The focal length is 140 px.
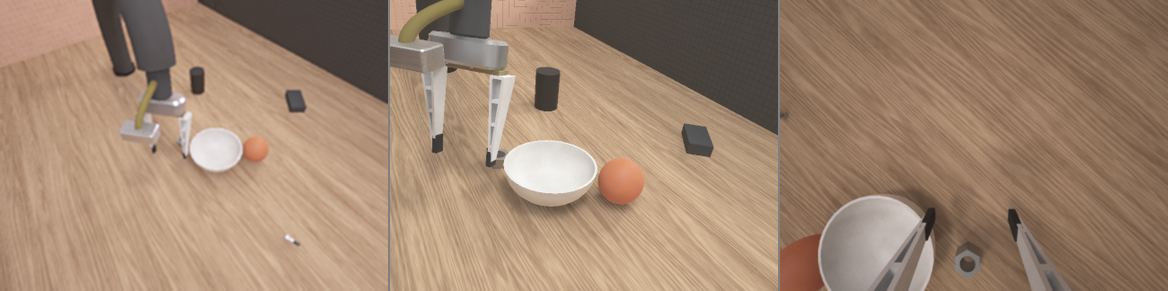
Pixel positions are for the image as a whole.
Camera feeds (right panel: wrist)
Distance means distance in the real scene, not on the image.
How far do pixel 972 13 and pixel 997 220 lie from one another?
1.012 feet

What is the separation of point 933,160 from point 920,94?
10.2 centimetres

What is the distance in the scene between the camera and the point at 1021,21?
0.667ft

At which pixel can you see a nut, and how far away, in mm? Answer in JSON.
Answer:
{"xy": [966, 265], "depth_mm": 188}

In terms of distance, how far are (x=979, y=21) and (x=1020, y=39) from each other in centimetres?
6.7

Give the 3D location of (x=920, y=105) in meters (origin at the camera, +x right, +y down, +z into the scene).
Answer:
(-0.080, -0.060, 0.205)

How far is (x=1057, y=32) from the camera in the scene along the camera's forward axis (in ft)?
0.66

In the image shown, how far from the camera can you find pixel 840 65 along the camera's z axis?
0.21m

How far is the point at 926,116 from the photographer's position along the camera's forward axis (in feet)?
0.67

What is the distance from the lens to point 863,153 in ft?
0.68

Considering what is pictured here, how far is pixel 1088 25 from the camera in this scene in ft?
0.65

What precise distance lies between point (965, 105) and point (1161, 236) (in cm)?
32.6

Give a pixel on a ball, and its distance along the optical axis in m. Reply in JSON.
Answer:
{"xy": [801, 265], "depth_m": 0.150}

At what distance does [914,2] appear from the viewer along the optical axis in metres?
0.21

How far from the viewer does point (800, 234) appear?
8.12 inches

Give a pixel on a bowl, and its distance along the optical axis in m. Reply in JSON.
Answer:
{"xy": [870, 242], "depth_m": 0.193}

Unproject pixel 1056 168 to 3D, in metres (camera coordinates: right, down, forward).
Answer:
(0.118, 0.032, 0.195)
